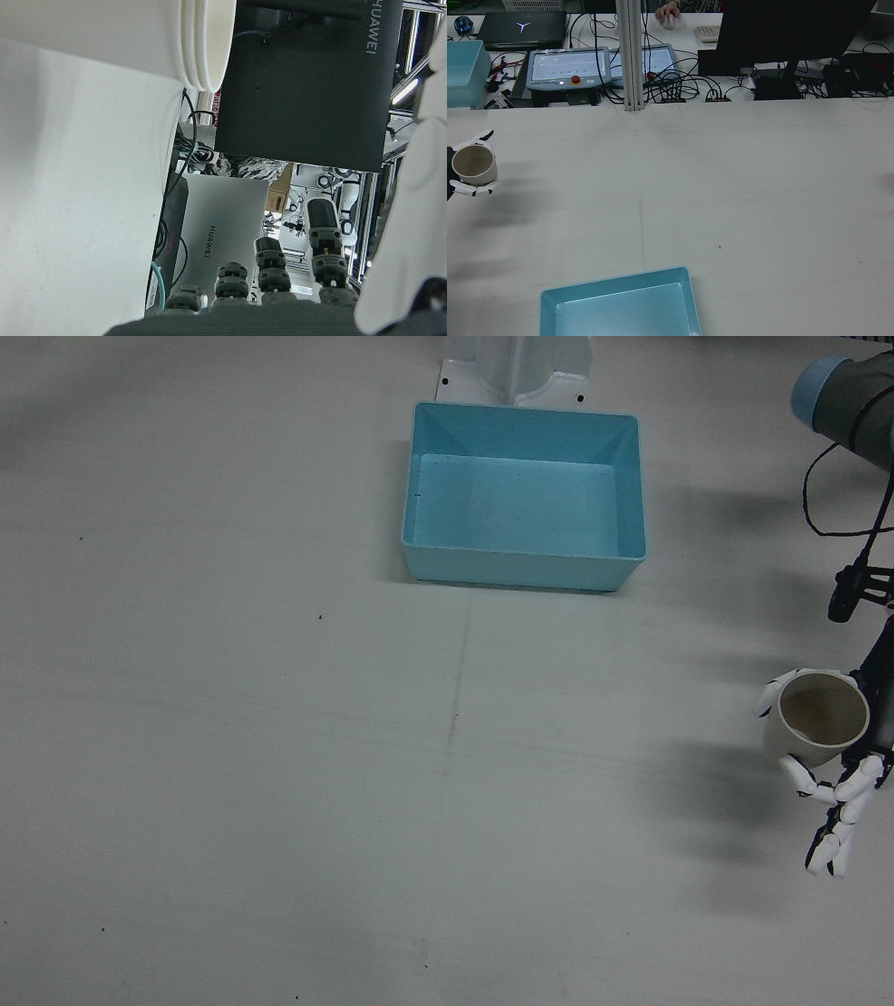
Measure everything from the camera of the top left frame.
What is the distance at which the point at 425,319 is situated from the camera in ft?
0.226

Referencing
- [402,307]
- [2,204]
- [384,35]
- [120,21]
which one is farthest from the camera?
[384,35]

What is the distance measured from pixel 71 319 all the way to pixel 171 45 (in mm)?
279

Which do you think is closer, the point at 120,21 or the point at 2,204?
the point at 120,21

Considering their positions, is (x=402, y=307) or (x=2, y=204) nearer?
(x=402, y=307)

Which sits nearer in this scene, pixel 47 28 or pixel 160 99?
pixel 47 28

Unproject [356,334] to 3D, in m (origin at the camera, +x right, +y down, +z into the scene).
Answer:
(0.028, 0.035, 0.086)

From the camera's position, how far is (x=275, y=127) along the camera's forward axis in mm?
790

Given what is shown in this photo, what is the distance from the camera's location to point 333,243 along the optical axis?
21.4cm

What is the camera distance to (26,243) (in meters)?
0.283

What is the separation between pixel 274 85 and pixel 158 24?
2.047 ft

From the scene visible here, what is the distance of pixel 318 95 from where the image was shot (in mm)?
778

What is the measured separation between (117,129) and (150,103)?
0.093 meters

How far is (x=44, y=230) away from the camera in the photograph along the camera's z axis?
0.997 ft

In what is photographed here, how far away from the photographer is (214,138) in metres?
0.904

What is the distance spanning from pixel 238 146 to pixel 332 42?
0.845ft

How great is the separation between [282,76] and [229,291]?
25.79 inches

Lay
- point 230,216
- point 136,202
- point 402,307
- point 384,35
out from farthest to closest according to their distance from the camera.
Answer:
point 230,216 > point 384,35 > point 136,202 > point 402,307

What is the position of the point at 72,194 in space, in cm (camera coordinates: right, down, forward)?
(-12.0, 2.1, 33.7)

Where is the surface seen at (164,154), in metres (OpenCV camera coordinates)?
(-0.080, -0.018, 0.580)

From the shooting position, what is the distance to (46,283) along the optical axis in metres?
0.317

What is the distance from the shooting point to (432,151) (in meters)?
0.077

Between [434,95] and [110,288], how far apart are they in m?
0.431
